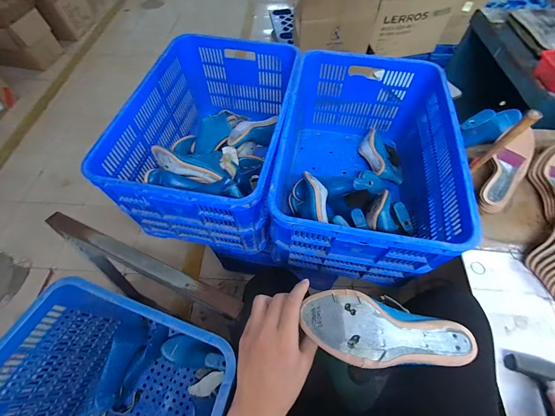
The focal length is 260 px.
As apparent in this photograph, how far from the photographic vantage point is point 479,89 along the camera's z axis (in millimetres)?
1563

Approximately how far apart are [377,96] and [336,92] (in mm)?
146

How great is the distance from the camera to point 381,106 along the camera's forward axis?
0.94m

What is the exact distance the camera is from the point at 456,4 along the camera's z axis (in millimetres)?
1948

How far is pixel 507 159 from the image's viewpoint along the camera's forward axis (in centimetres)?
72.5

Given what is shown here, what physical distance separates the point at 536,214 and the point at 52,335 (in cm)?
121.0

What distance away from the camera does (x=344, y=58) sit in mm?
819

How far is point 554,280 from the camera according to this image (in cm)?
57.5

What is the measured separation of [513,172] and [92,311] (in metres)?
1.17

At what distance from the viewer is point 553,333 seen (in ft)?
1.76

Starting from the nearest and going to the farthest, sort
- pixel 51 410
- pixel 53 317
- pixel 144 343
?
1. pixel 53 317
2. pixel 51 410
3. pixel 144 343

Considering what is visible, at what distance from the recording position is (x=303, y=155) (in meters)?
1.00

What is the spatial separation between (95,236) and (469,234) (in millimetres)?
881

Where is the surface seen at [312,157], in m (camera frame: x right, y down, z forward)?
(0.133, -0.193, 1.002)

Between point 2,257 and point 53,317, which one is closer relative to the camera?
point 53,317

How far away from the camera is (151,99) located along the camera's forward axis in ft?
2.56

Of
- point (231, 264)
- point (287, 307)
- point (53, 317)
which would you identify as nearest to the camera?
point (287, 307)

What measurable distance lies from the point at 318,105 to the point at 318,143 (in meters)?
0.15

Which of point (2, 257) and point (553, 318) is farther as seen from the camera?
point (2, 257)

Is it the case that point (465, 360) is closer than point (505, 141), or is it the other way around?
point (465, 360)

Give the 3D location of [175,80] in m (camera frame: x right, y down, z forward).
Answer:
(-0.351, -0.438, 0.895)

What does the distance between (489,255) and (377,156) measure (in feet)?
1.43

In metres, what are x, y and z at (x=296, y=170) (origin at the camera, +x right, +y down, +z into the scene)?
(0.067, -0.137, 0.944)
